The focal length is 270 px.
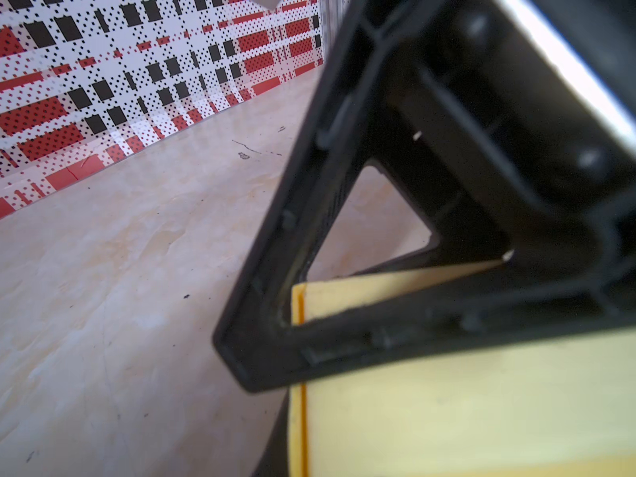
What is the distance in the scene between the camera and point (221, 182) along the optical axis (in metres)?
0.302

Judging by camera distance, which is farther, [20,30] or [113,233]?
[20,30]

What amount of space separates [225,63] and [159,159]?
0.245 metres

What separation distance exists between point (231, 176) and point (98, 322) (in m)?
0.179

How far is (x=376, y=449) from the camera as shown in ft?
0.169

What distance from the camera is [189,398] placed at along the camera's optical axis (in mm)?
152

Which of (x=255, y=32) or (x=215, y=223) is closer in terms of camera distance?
(x=215, y=223)

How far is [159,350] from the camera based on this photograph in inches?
6.83

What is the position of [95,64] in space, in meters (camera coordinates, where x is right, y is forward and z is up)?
(-0.302, 0.359, 0.220)

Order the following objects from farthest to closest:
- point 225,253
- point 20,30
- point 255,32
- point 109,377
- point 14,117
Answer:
point 255,32 > point 14,117 > point 20,30 > point 225,253 > point 109,377

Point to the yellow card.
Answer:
[465,412]

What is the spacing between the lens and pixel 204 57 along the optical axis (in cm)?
45.8

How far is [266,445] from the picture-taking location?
0.134 meters

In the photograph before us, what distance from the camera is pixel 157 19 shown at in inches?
15.37

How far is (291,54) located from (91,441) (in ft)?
2.096

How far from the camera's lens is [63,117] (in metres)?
0.355

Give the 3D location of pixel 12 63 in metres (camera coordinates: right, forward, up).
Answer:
(-0.351, 0.303, 0.188)

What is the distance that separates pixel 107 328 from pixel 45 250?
0.450 feet
